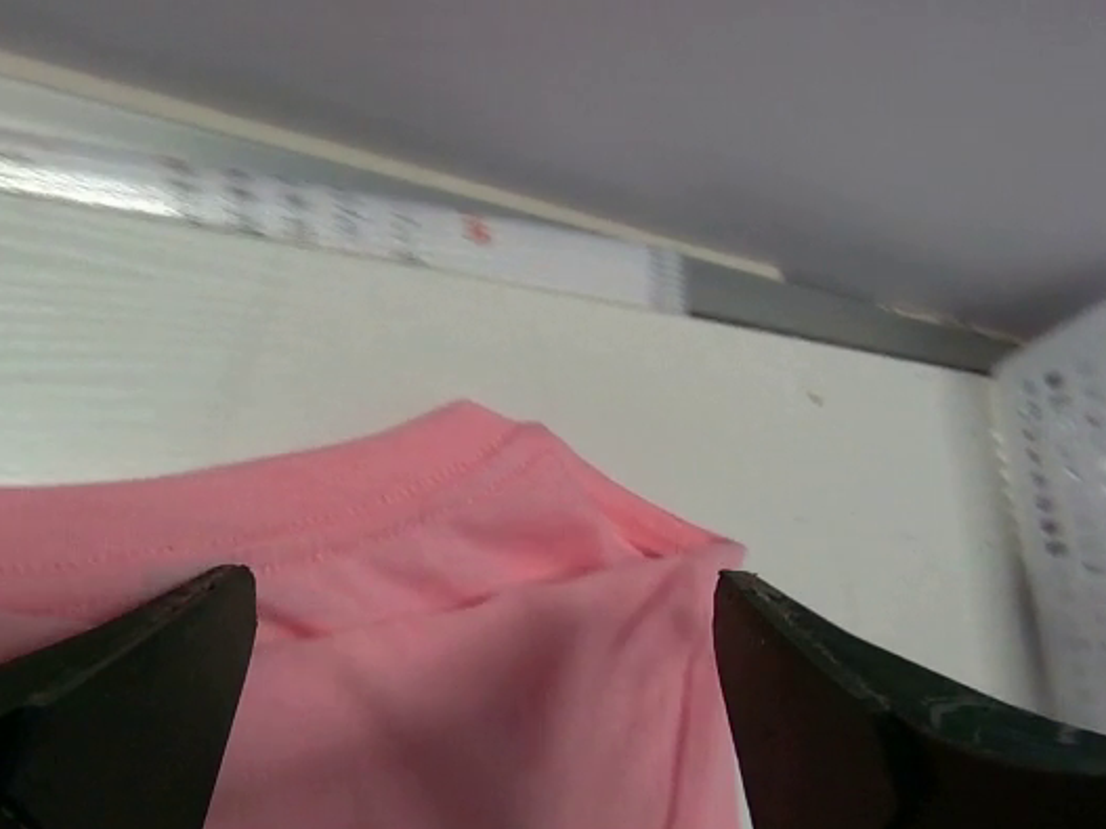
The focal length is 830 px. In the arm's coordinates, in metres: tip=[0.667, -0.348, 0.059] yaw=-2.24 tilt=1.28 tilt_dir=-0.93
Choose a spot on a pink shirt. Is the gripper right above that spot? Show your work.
Pink shirt: pixel (475, 790)
Going straight down, the gripper lands at: (381, 609)
Error right in the image ≈ 0.026 m
Error up in the image ≈ -0.037 m
Image right, in the arm's axes = (cos(yaw), sin(yaw)) = (cos(-2.24), sin(-2.24)) = (-0.620, -0.784)
Image up, in the arm's axes = (-sin(yaw), cos(yaw)) = (0.784, -0.620)
Move = error right × image right + error up × image up = 0.026 × (-0.620, -0.784) + (-0.037) × (0.784, -0.620) = (-0.045, 0.003) m
Goal = tip + move = (0.667, -0.348) + (-0.045, 0.003) = (0.622, -0.345) m
Length of the move = √((-0.045)² + 0.003²) = 0.045 m
Lined up (within 0.02 m)? 0.045 ≥ 0.02, so no
